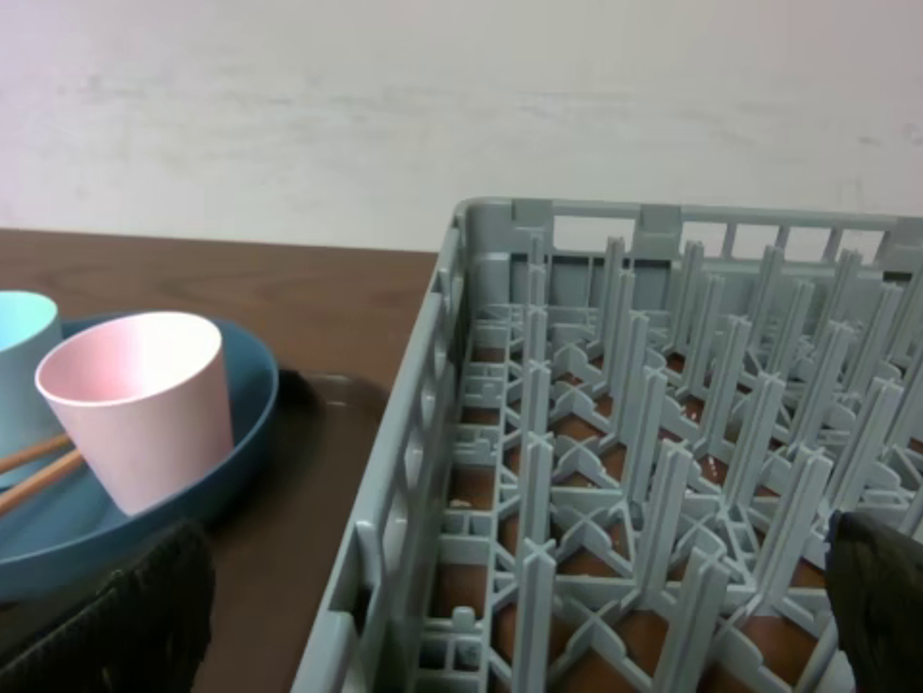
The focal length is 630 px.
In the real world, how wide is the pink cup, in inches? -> 2.8
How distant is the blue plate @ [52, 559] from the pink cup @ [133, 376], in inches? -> 3.9
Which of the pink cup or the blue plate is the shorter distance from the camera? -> blue plate
